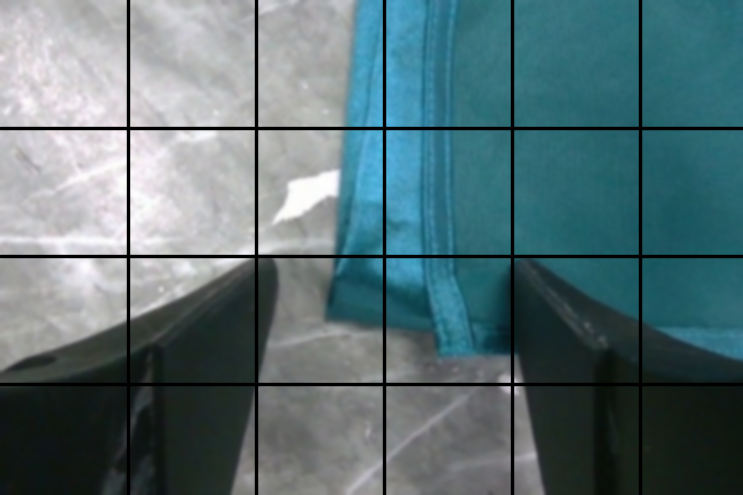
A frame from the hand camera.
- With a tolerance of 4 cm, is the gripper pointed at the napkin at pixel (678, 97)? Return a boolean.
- false
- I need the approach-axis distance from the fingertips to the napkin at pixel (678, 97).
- 4.8 cm
